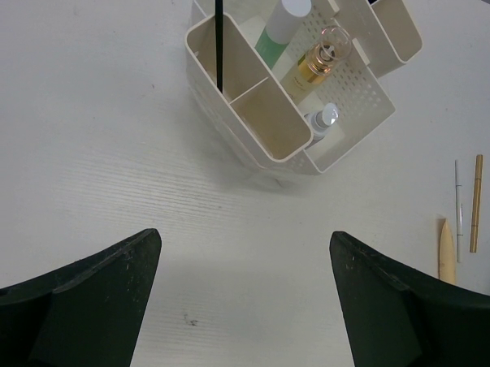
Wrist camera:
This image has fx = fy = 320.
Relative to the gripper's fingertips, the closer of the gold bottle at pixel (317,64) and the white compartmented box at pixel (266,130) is the white compartmented box.
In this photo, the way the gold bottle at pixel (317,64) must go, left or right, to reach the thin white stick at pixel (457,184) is right.
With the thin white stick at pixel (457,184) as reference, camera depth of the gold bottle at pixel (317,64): closer.
